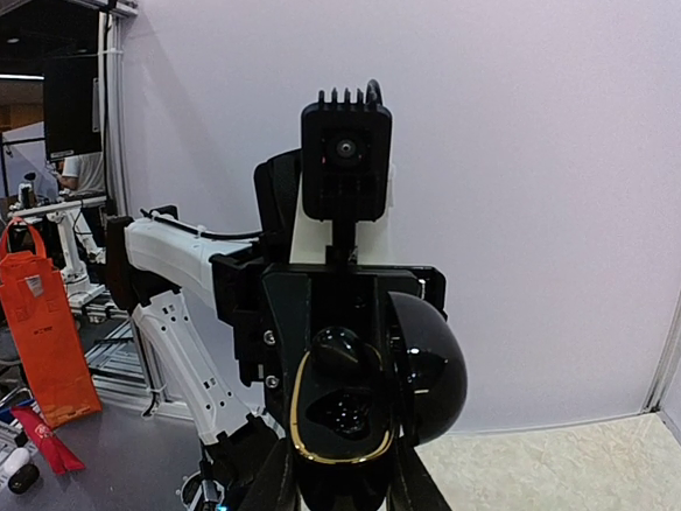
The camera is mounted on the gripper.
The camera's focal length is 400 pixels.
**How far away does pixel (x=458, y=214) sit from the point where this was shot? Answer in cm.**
56.6 cm

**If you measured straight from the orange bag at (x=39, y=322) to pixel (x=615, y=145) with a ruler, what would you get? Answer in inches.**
39.2 in

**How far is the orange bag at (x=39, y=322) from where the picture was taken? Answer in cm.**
54.5 cm

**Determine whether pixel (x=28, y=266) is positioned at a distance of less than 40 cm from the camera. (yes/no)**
no

